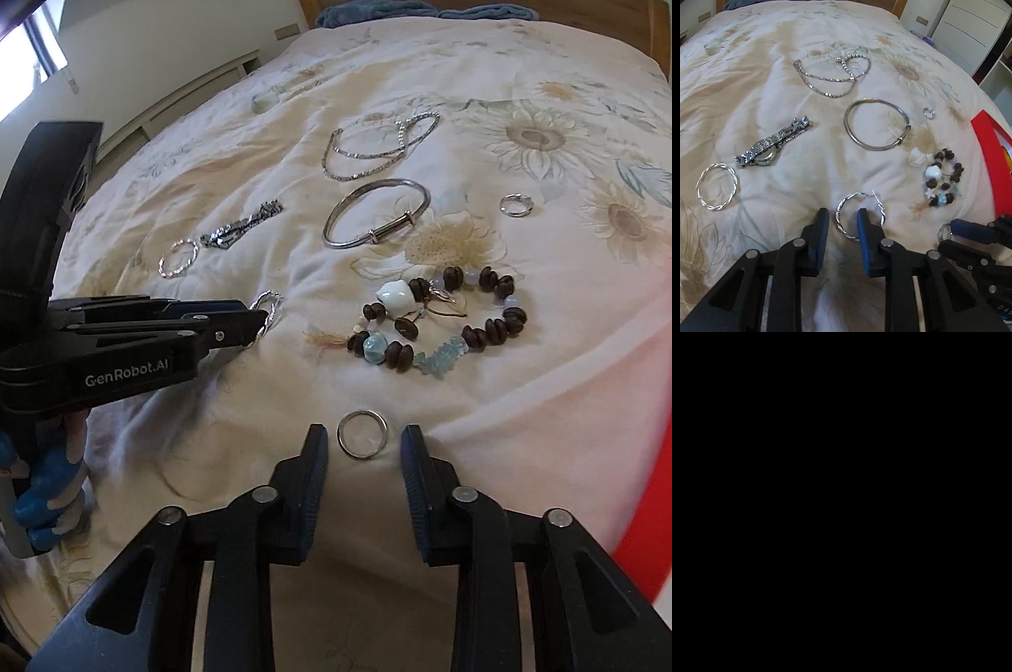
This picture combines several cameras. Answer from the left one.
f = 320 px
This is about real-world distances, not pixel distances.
pixel (484, 411) ↔ pixel (238, 260) distance = 16.8 centimetres
3D distance between pixel (597, 366) and pixel (116, 178) = 93.0 centimetres
depth of pixel (597, 366) = 9.7 centimetres
